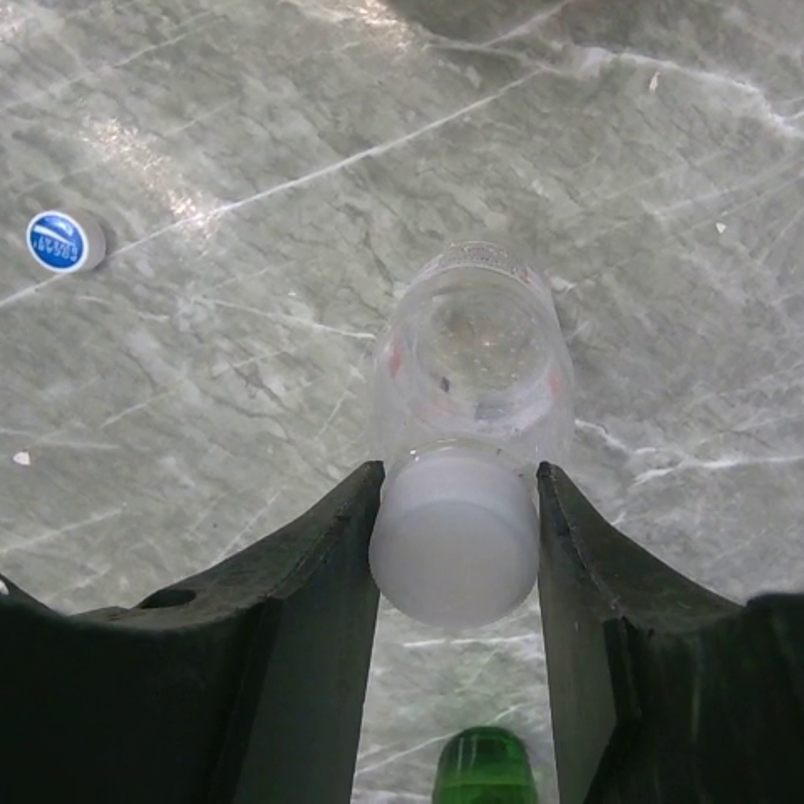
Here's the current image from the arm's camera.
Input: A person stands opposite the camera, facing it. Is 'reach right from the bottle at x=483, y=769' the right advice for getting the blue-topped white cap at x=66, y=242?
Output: yes
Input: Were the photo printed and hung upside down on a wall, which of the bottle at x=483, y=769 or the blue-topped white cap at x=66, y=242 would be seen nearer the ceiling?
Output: the bottle
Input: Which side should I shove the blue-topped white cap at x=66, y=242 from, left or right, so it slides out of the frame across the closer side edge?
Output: right
